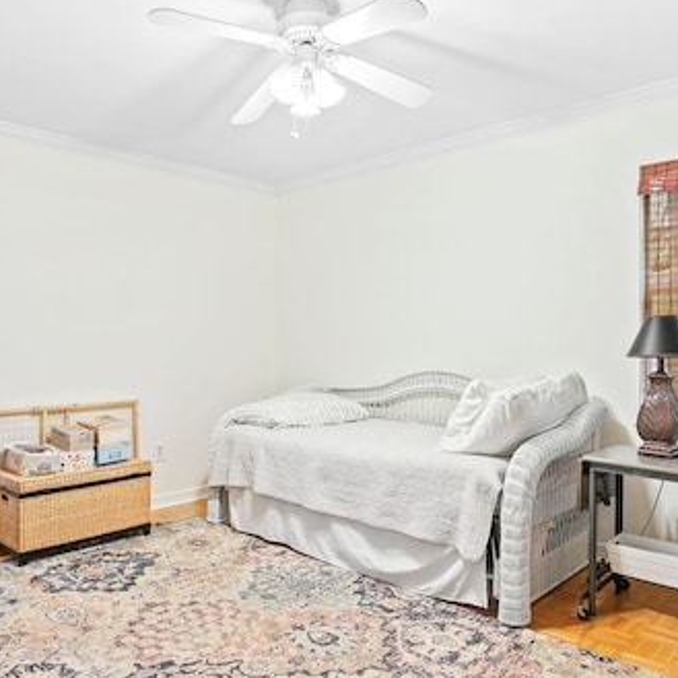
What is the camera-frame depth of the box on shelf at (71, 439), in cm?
378.1
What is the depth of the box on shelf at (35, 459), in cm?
358.4
